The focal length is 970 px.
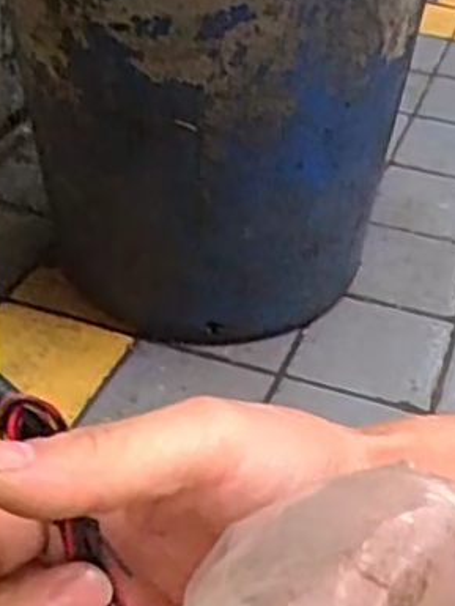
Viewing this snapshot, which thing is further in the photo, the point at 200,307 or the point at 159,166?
the point at 200,307

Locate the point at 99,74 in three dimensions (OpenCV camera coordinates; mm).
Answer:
(-105, -189, 813)

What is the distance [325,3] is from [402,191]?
1.746 feet

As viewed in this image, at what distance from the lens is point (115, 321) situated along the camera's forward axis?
1037 millimetres

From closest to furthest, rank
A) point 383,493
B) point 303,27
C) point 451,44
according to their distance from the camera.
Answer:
point 383,493 → point 303,27 → point 451,44

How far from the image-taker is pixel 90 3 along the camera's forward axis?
0.771 meters

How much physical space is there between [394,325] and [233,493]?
0.823m

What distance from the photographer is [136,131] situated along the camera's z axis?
2.771ft

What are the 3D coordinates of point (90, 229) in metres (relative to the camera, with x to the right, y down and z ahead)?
(-0.129, -0.070, 0.935)

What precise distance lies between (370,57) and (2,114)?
567 millimetres

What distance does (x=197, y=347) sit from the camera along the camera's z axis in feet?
3.336

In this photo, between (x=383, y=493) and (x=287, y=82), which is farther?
(x=287, y=82)

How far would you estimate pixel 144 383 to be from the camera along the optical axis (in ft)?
3.158

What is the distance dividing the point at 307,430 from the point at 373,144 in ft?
2.207

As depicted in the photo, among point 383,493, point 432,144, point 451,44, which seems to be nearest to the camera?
point 383,493

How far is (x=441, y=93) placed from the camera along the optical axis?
1.500m

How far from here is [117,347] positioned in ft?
3.290

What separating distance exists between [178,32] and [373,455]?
549 mm

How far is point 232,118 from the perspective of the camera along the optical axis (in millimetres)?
831

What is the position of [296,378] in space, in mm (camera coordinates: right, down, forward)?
(71, 77, 990)

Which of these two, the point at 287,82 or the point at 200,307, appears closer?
the point at 287,82

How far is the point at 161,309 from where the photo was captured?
38.90 inches

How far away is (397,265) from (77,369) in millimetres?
407
